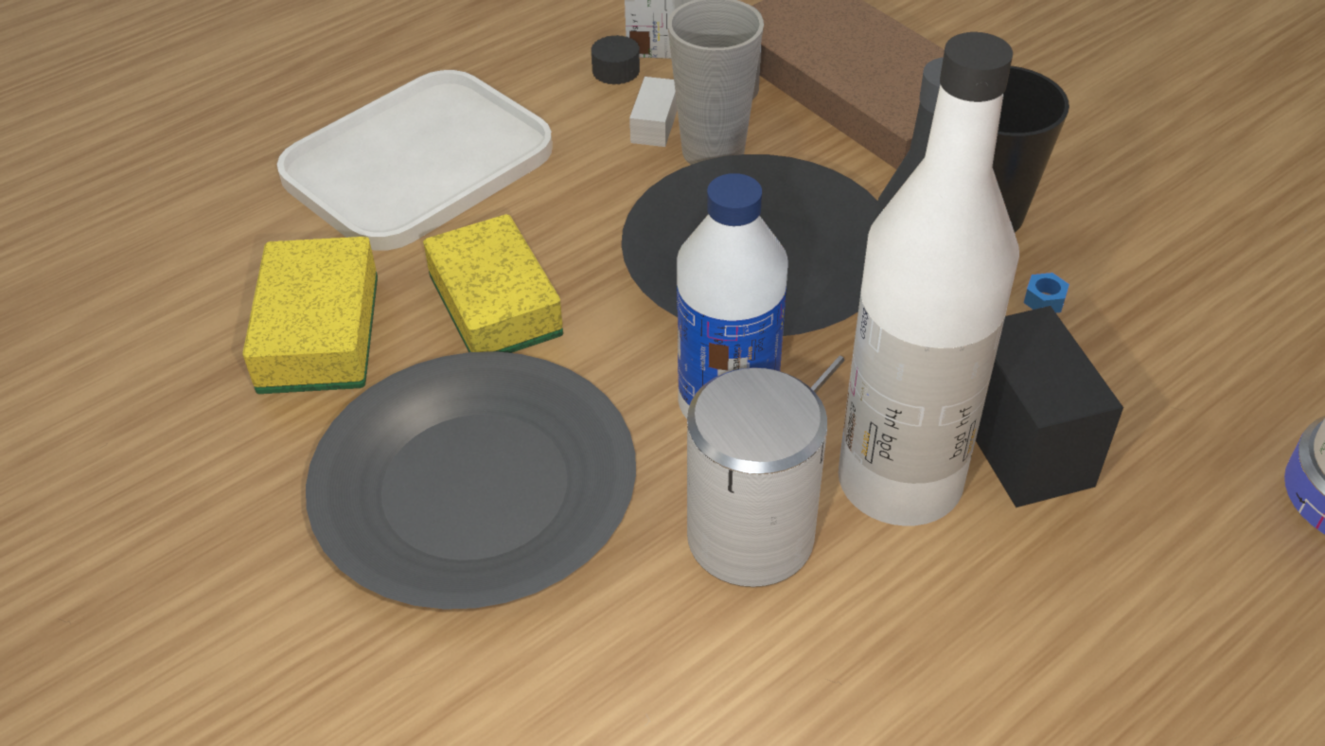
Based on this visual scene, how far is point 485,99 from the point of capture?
1087 mm

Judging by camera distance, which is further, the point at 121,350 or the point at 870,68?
the point at 870,68

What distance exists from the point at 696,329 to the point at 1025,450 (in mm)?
201

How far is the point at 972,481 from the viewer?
81.8 cm

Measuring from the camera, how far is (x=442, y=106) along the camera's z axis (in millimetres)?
1082

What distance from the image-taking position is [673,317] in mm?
918

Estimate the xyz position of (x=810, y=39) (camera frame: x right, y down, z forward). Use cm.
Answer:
(11.9, -26.9, 109.0)

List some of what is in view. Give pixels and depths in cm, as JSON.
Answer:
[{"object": "sponge", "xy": [311, 315], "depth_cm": 87.0}, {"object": "cap", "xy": [615, 60], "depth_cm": 109.1}]

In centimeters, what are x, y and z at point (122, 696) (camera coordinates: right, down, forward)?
(-29.0, 17.3, 72.5)

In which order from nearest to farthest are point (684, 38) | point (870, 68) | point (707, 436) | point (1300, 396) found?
1. point (707, 436)
2. point (1300, 396)
3. point (684, 38)
4. point (870, 68)

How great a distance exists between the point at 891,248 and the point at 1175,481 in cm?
27.7

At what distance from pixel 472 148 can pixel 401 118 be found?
7.2 cm

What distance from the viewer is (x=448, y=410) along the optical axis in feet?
2.802

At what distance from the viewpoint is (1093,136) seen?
104.8 centimetres

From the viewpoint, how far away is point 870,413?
74.4 centimetres

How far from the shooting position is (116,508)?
0.812 m

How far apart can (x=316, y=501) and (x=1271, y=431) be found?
58.6 cm

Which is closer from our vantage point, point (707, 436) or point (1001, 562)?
point (707, 436)
